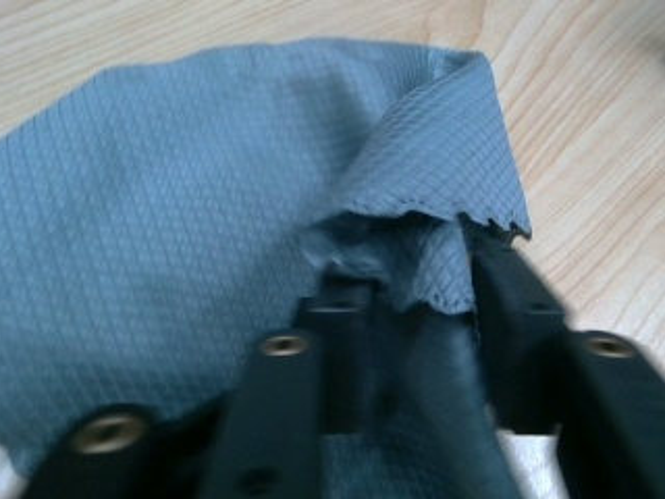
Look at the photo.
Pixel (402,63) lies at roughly 15.1 cm from the camera.
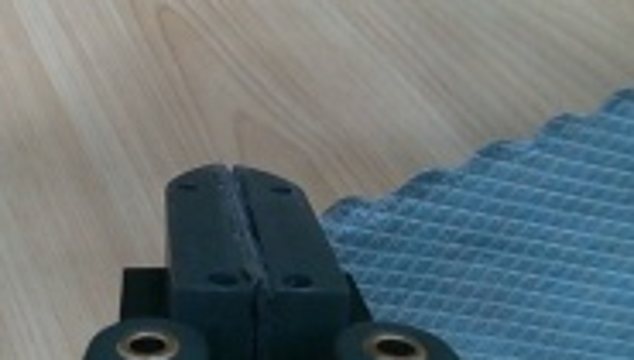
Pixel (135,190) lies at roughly 20.4 cm from the camera.
